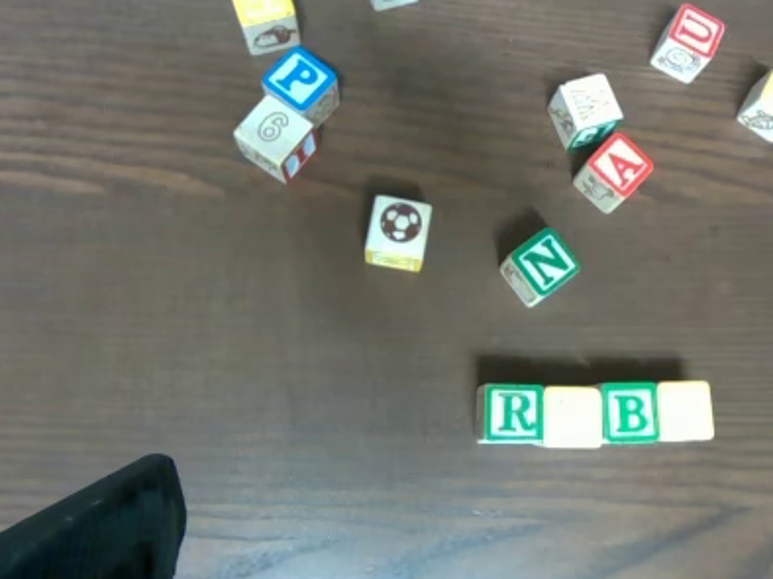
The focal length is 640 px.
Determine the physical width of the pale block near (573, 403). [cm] Roughly 2.9 centimetres.
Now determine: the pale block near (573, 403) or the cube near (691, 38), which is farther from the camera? The cube.
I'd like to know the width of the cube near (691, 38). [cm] Roughly 3.3 centimetres.
